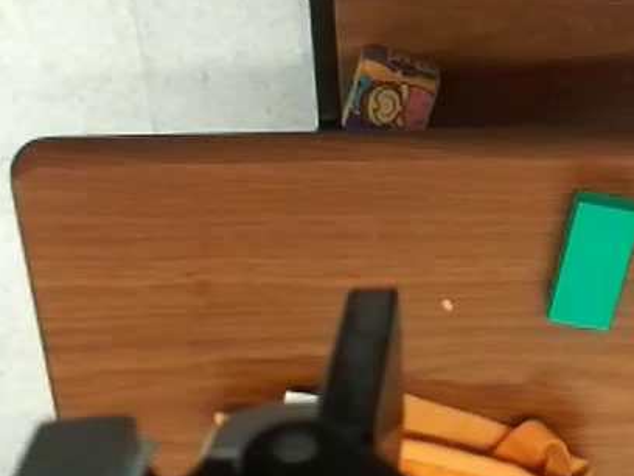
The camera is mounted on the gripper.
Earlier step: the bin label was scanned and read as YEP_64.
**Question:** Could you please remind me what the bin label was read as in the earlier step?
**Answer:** It was YEP_64.

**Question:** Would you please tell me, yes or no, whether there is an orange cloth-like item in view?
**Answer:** Yes, there is.

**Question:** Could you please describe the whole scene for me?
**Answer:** The photo looks down on a brown wood-grain tabletop with a green rectangular block on the right and an orange cloth-like item near the bottom. A small, colourful item with a cartoon design sits near the top, by the edge where another wooden surface begins. Dark gripper parts show at the bottom, and a pale floor is visible at the left.

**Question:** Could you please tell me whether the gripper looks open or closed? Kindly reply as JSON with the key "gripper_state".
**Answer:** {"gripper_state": "open"}

**Question:** From the camera, how far is the green block located at (595,260) in inches? Just the number.
**Answer:** 19.7

